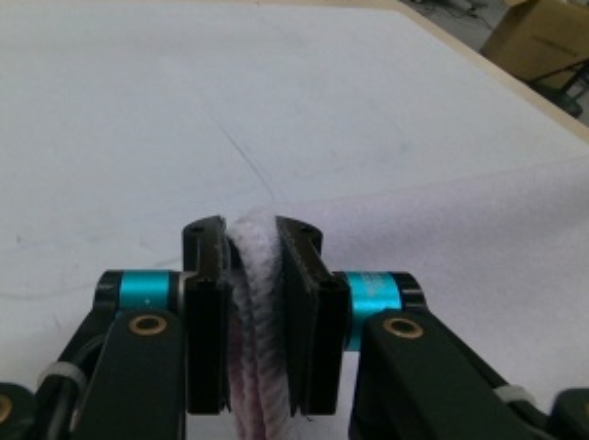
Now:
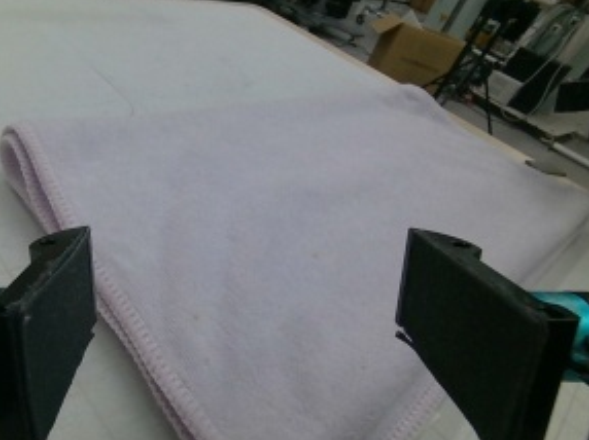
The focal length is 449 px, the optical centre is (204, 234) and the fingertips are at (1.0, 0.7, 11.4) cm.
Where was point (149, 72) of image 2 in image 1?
[288, 133]
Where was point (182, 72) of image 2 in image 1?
[326, 130]
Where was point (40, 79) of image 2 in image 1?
[162, 154]
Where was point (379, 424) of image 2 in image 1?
out of view
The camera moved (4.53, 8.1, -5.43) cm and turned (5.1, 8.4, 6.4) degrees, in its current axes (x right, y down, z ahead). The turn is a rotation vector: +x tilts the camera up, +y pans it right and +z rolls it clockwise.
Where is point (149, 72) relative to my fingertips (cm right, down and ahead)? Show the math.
In image 1: (288, 133)
Lens distortion: small
Corrected for the turn = (288, 133) rotated by (-5.1, -8.4, -6.4) degrees = (211, 171)
Disparity in y = 171 − 72 = 99 px
Pixels from centre = 171 − 234 = -63 px
Depth = (focal length × move down − pixels from centre × move ahead) ÷ disparity = (449 × 8.1 − (-63) × (-5.43)) ÷ 99 = (3636.9 − 342.09) ÷ 99 = 3294.81 ÷ 99 = 33.3 cm
Right of the camera = (x − centre x) × depth ÷ focal length = (149 − 204) × 33.3 ÷ 449 = -4.1 cm
Down from the camera = (y − centre y) × depth ÷ focal length = (72 − 234) × 33.3 ÷ 449 = -12.0 cm
Offset = (right, down, depth) − fingertips = (-4.1, -12.0, 33.3) − (1.0, 0.7, 11.4) = (-5.1, -12.7, 21.9) cm
If I closed now, would that point be between the fingertips? no
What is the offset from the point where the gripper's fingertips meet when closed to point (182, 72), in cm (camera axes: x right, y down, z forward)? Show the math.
In image 1: (326, 130)
Lens distortion: small
Corrected for the turn = (326, 130) rotated by (-5.1, -8.4, -6.4) degrees = (247, 165)
Disparity in y = 165 − 72 = 93 px
Pixels from centre = 165 − 234 = -69 px
Depth = (focal length × move down − pixels from centre × move ahead) ÷ disparity = (449 × 8.1 − (-69) × (-5.43)) ÷ 93 = (3636.9 − 374.67) ÷ 93 = 3262.23 ÷ 93 = 35.1 cm
Right of the camera = (x − centre x) × depth ÷ focal length = (182 − 204) × 35.1 ÷ 449 = -1.7 cm
Down from the camera = (y − centre y) × depth ÷ focal length = (72 − 234) × 35.1 ÷ 449 = -12.7 cm
Offset = (right, down, depth) − fingertips = (-1.7, -12.7, 35.1) − (1.0, 0.7, 11.4) = (-2.7, -13.4, 23.7) cm
If I closed now, would that point be between the fingertips? no
